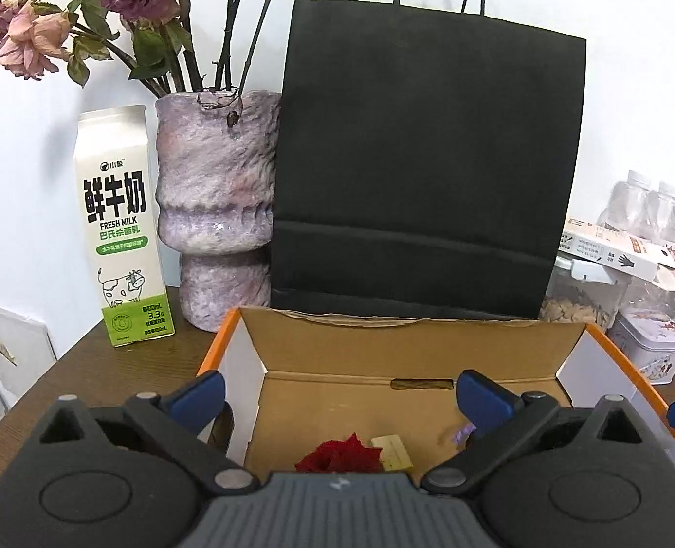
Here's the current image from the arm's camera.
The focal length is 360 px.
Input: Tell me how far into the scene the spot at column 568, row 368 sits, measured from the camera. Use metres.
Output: 0.299 m.
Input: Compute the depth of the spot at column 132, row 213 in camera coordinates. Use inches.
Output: 11.3 in.
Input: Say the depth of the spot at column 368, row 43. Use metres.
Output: 0.248 m.
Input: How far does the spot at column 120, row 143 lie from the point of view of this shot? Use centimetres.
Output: 26.4 cm.
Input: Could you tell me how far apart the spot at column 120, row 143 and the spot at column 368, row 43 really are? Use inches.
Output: 8.9 in.
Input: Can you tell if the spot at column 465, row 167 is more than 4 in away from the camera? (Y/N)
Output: Y.
